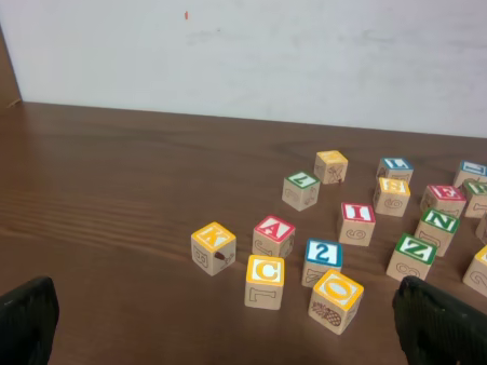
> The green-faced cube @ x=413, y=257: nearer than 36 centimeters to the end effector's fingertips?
yes
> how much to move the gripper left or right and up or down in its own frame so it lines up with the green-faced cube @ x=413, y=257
16.1 centimeters to the right, 12.2 centimeters down
